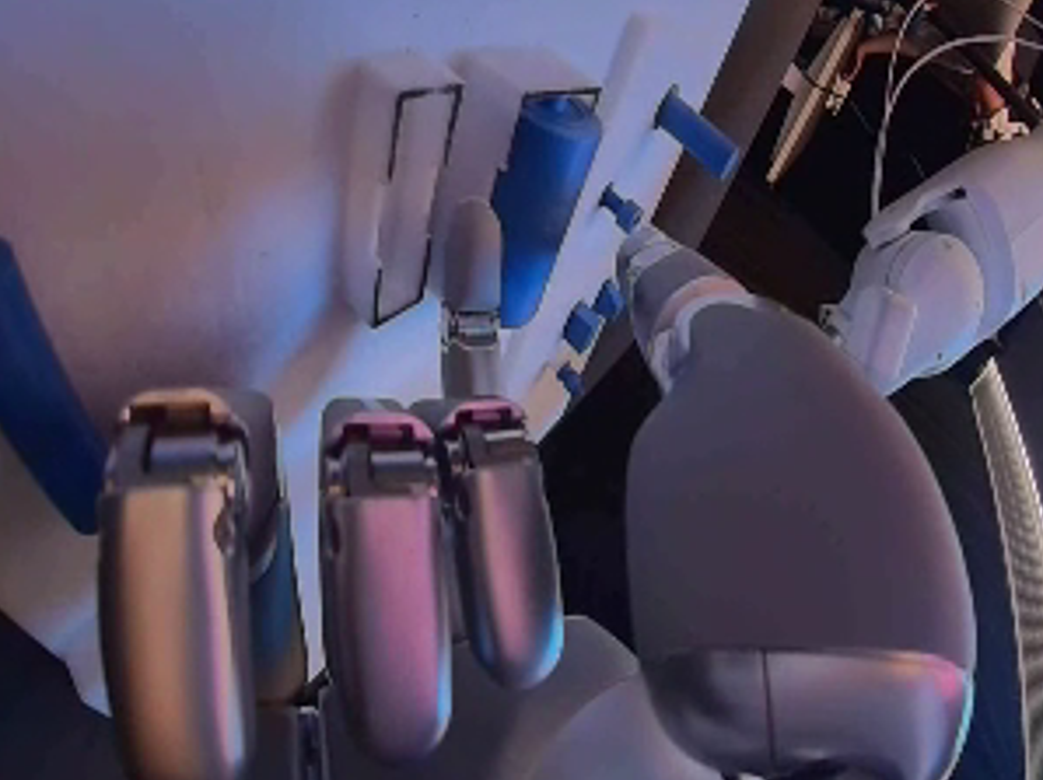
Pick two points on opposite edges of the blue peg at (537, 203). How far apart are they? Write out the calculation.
Actual size ≈ 2.2 cm
Opposite edges: (496, 190), (573, 215)
Size in pixels = sqrt((573 - 496)^2 + (215 - 190)^2) = 81 px
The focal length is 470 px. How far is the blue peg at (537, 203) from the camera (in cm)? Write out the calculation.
Distance from the camera = focal length * actual size / size in pixels = 470 * 2.2 / 81 = 12.8 cm
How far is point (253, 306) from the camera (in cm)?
9.4
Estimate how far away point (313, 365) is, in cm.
12.3
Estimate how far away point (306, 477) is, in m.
0.147
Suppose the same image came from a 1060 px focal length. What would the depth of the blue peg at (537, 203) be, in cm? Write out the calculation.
Distance from the camera = focal length * actual size / size in pixels = 1060 * 2.2 / 81 = 28.8 cm
